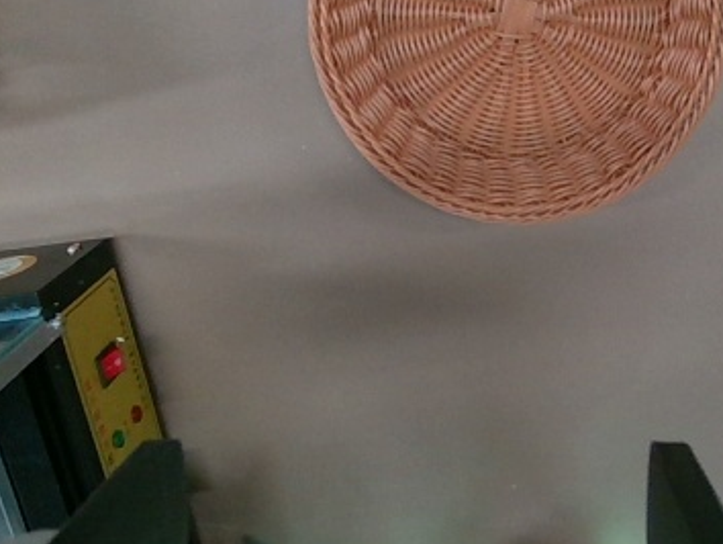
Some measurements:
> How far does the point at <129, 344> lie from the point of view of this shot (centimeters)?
Around 68.6 centimeters.
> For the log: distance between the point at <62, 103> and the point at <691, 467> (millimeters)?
Around 611 millimeters.
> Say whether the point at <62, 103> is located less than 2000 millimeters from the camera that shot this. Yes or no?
Yes.
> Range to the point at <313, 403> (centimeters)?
Around 71.7 centimeters.
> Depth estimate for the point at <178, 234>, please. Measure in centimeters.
Around 67.4 centimeters.
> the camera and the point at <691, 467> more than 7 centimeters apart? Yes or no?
Yes.
